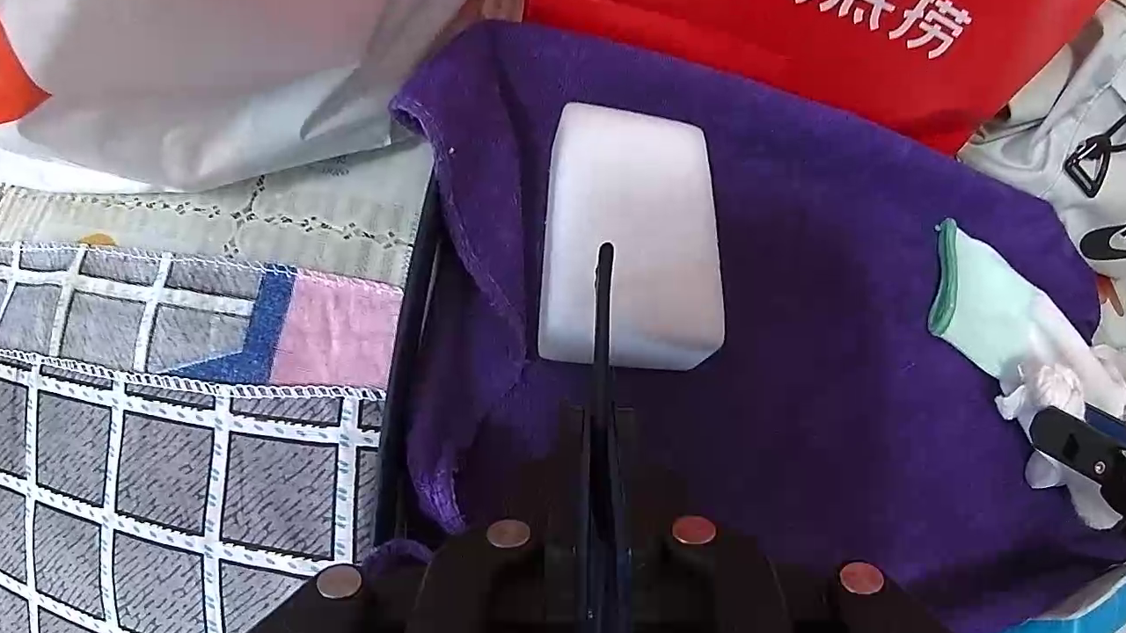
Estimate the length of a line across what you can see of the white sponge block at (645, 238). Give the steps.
Actual size: about 5.2 cm
Opposite edges: (545, 231), (717, 243)
Apparent size = sqrt((717 - 545)^2 + (243 - 231)^2) = 172 px
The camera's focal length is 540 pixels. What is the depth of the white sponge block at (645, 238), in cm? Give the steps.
Distance = focal length * actual size / apparent size = 540 * 5.2 / 172 = 16.3 cm
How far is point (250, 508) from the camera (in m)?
0.125
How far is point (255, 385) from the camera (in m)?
0.140
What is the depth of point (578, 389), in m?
0.162
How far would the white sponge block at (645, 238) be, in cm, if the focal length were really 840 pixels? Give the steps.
Distance = focal length * actual size / apparent size = 840 * 5.2 / 172 = 25.4 cm
